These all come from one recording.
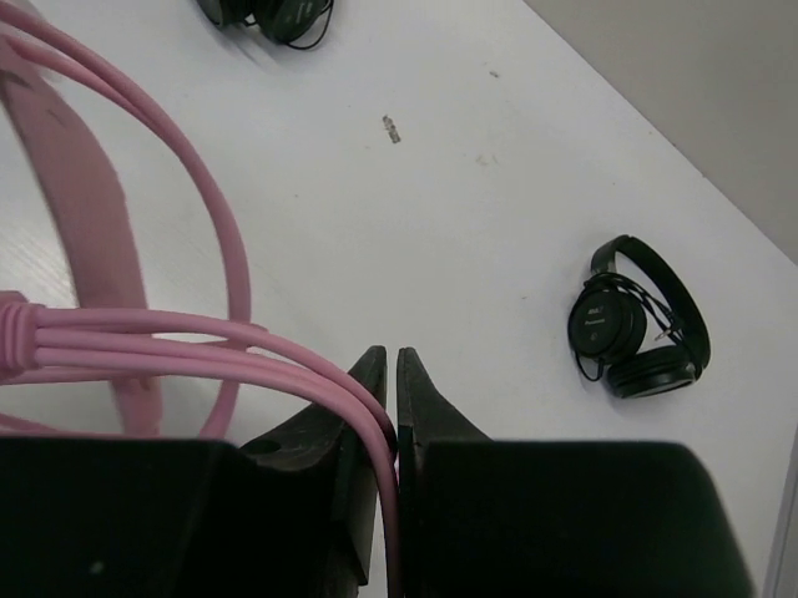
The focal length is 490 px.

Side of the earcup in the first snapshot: right.
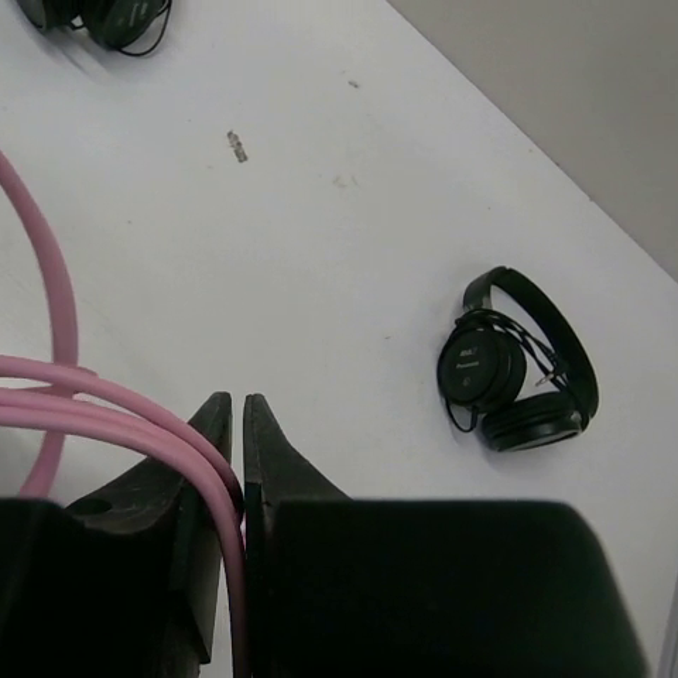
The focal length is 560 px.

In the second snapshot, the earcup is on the right.
